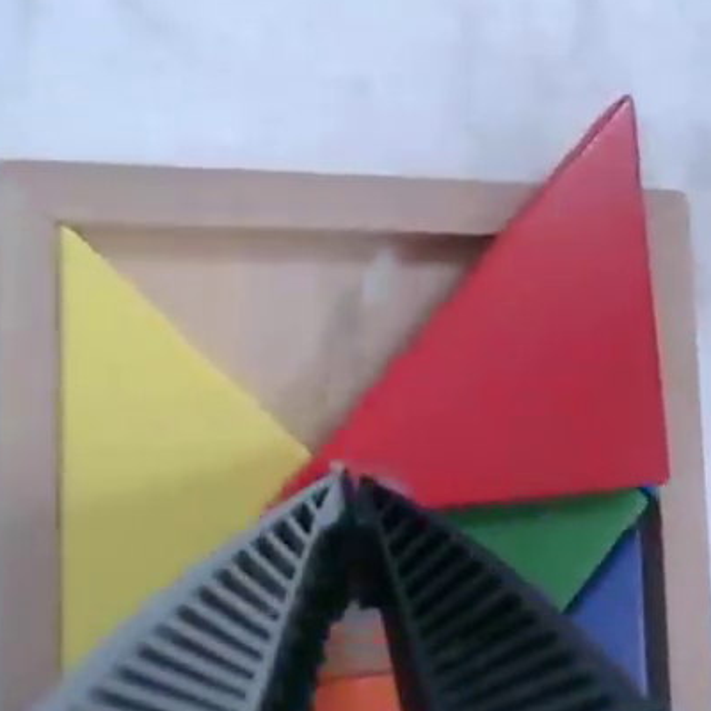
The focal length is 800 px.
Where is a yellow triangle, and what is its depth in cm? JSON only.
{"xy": [153, 448], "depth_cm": 13.1}
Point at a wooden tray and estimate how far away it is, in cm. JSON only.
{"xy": [20, 431], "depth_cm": 12.8}
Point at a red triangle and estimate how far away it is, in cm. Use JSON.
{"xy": [535, 359], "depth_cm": 13.9}
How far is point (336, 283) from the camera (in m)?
0.140
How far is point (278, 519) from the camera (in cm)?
10.9
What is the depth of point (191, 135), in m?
0.140
